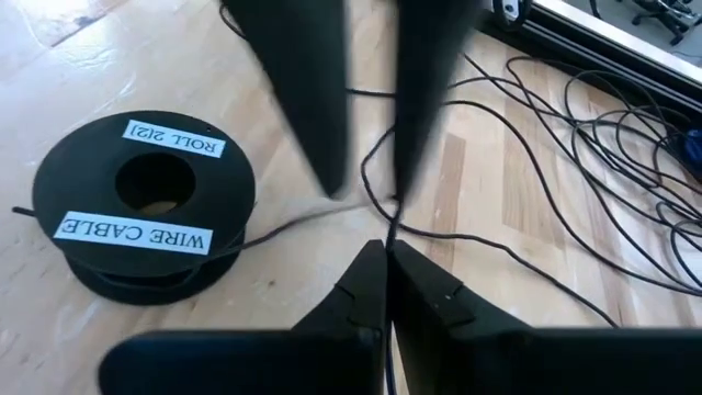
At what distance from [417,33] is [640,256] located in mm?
247

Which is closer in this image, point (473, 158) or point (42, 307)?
point (42, 307)

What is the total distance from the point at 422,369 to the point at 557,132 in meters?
0.27

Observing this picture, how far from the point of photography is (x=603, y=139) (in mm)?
293

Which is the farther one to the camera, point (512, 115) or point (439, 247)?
point (512, 115)

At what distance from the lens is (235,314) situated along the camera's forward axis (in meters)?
0.14

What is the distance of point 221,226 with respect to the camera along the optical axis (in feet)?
0.41

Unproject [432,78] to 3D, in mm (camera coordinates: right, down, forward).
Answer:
(17, -24, 74)

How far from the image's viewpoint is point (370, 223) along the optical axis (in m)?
0.18

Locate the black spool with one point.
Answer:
(143, 209)

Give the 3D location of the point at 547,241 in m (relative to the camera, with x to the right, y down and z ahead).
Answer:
(0.119, 0.028, 0.212)

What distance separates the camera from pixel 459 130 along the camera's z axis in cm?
24.5

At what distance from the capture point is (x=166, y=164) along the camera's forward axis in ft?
0.44

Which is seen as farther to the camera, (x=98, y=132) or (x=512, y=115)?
(x=512, y=115)

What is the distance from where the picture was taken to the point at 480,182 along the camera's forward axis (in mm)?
223

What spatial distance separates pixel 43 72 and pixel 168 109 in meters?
0.06

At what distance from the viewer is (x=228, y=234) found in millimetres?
123

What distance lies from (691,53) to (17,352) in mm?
4021
